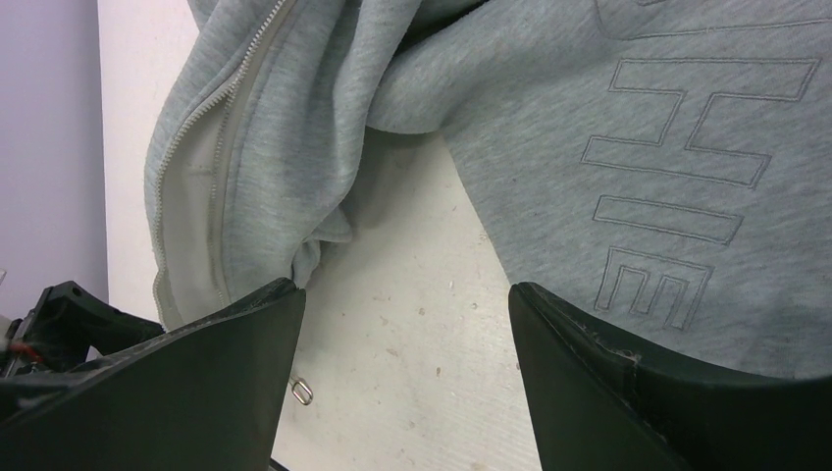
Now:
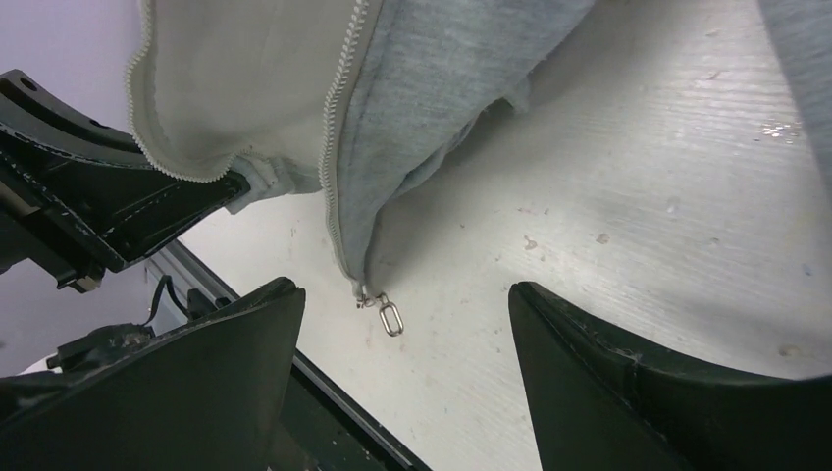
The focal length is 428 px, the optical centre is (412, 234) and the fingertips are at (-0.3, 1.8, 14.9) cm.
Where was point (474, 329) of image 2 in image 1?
[362, 389]
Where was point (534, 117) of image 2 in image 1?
[370, 236]
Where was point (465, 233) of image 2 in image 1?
[346, 318]
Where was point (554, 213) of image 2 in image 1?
[393, 298]
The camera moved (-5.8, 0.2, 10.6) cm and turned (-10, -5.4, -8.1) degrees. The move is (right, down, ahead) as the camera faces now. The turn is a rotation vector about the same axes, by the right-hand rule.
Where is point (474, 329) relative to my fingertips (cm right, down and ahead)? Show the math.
Same point in image 1: (362, 389)
Lens distortion: small
Corrected for the turn = (362, 389) rotated by (10, 5.4, 8.1) degrees = (389, 303)
Shift in x = 389 - 474 = -85 px
Pixels from centre = 389 - 412 = -23 px
Depth = (focal length * move right - pixels from centre * move ahead) / shift = (428 * (-5.8) - (-23) * 10.6) / (-85) = (-2482.4 - (-243.8)) / (-85) = -2238.6 / (-85) = 26.3 cm
Right of the camera = (x - centre x) * depth / focal length = (474 - 412) * 26.3 / 428 = 3.8 cm
Down from the camera = (y - centre y) * depth / focal length = (329 - 234) * 26.3 / 428 = 5.8 cm
Offset = (right, down, depth) - fingertips = (3.8, 5.8, 26.3) - (-0.3, 1.8, 14.9) = (4.1, 4.0, 11.4) cm
Would the fingertips close on that exact spot? no
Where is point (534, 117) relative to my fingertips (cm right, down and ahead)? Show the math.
Same point in image 1: (370, 236)
Lens distortion: small
Corrected for the turn = (370, 236) rotated by (10, 5.4, 8.1) degrees = (416, 158)
Shift in x = 416 - 534 = -118 px
Pixels from centre = 416 - 412 = 4 px
Depth = (focal length * move right - pixels from centre * move ahead) / shift = (428 * (-5.8) - 4 * 10.6) / (-118) = (-2482.4 - 42.4) / (-118) = -2524.8 / (-118) = 21.4 cm
Right of the camera = (x - centre x) * depth / focal length = (534 - 412) * 21.4 / 428 = 6.1 cm
Down from the camera = (y - centre y) * depth / focal length = (117 - 234) * 21.4 / 428 = -5.8 cm
Offset = (right, down, depth) - fingertips = (6.1, -5.8, 21.4) - (-0.3, 1.8, 14.9) = (6.4, -7.6, 6.5) cm
Would the fingertips close on that exact spot? no
